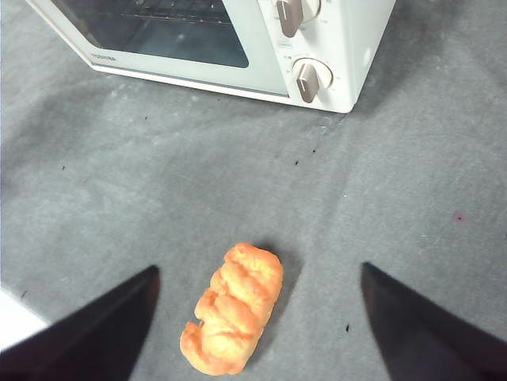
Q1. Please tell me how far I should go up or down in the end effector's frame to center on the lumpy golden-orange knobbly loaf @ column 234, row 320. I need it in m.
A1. 0.127 down

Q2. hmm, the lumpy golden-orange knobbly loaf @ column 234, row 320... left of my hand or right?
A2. left

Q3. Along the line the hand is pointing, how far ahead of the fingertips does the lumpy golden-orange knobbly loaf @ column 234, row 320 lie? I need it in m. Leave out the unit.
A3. 0.123

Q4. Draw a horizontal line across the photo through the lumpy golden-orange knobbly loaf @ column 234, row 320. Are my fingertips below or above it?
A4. above

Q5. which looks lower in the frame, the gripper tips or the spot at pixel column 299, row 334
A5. the spot at pixel column 299, row 334

